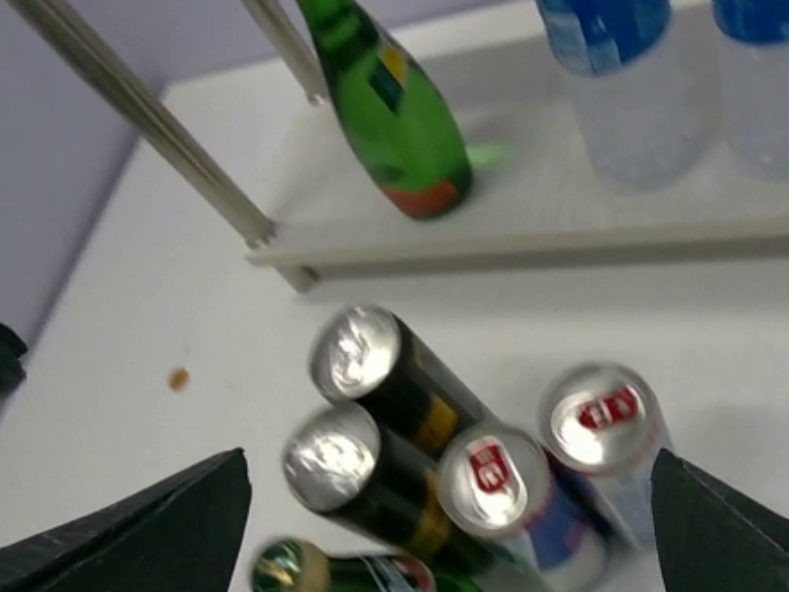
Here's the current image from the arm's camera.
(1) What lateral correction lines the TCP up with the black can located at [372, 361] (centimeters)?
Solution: It's 4.5 cm to the left.
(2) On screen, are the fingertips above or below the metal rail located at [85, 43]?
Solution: In the photo, the fingertips are below the metal rail located at [85, 43].
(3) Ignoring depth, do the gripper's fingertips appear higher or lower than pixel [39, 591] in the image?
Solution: In the image, the gripper's fingertips appear higher than pixel [39, 591].
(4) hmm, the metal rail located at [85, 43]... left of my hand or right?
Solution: Going by the photo, left.
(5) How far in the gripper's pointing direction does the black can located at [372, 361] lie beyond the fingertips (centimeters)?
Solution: Still 15.2 cm.
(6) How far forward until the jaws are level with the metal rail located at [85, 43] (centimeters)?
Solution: That'd be 33.1 cm.
